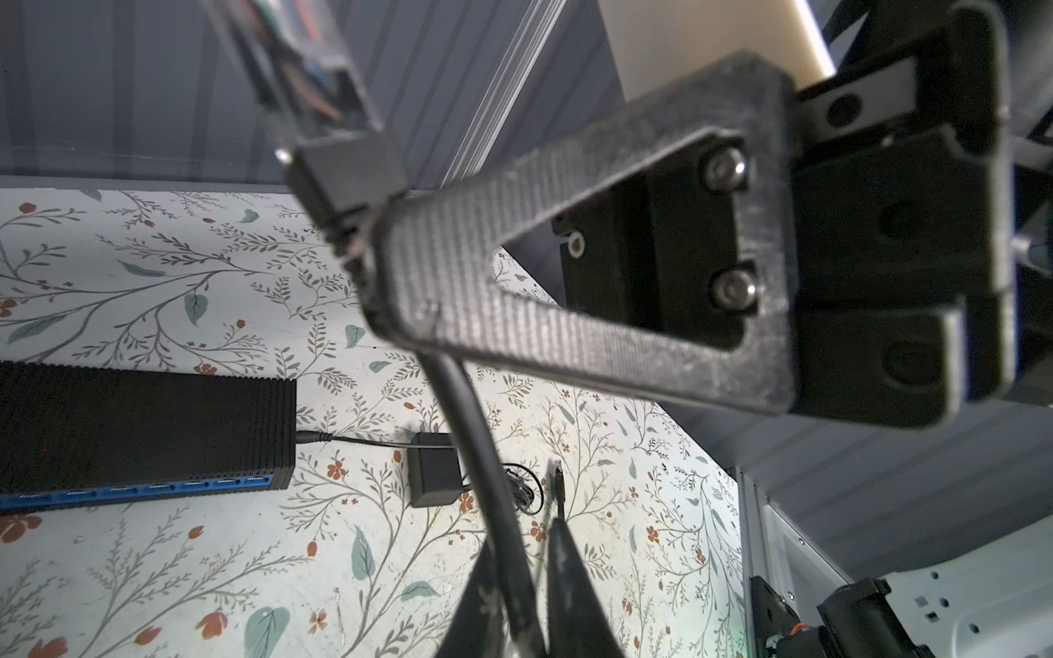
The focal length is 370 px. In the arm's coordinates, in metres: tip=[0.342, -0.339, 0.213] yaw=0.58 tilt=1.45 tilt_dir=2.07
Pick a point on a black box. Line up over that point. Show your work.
Black box: pixel (142, 422)
Going straight down, the gripper lands at: (523, 542)
Error right in the image ≈ -0.149 m
Error up in the image ≈ 0.096 m
Image right, in the arm's axes = (cos(yaw), sin(yaw)) = (cos(0.58), sin(0.58)) = (0.836, 0.548)
Image up, in the arm's axes = (-sin(yaw), cos(yaw)) = (-0.548, 0.836)
Move = error right · image right + error up · image up = -0.149 · (0.836, 0.548) + 0.096 · (-0.548, 0.836) = (-0.177, -0.001) m
Goal = tip + move = (0.342, -0.339) + (-0.177, -0.001) = (0.165, -0.340) m
Distance to move = √((-0.177)² + (-0.001)²) = 0.177 m
Lined up before the move (within 0.02 m)? 0.177 ≥ 0.02, so no
